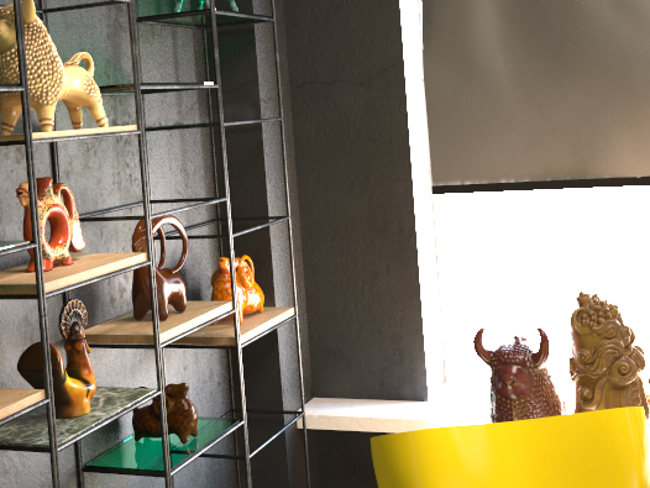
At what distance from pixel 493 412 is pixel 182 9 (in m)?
1.62

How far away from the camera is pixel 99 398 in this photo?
2769 millimetres

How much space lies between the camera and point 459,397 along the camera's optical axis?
4041mm

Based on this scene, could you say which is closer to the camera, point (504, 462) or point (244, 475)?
point (504, 462)

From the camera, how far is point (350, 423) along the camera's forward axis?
12.8 feet

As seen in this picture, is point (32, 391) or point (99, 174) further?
point (99, 174)

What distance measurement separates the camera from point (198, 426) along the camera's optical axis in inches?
129

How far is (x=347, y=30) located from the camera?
3904mm

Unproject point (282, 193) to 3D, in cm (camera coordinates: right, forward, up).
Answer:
(-15, 391, 18)

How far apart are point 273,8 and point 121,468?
1.60 metres

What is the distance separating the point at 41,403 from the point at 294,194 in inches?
72.6

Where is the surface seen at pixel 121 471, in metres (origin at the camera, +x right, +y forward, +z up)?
(-0.54, 2.92, -0.60)

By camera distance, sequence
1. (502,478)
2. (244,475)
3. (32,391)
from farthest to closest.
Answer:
1. (244,475)
2. (502,478)
3. (32,391)

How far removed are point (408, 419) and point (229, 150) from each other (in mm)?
1110

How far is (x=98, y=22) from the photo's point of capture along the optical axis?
3.08m

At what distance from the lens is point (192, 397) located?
3.61 m

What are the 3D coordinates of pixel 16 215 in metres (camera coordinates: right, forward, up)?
(-0.77, 2.70, 0.07)

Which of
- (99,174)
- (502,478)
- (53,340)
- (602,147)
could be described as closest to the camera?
(502,478)

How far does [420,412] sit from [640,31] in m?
1.47

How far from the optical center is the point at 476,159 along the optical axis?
3.82 m

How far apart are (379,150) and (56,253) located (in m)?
1.62

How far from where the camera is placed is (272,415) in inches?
153

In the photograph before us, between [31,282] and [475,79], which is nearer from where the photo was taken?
[31,282]
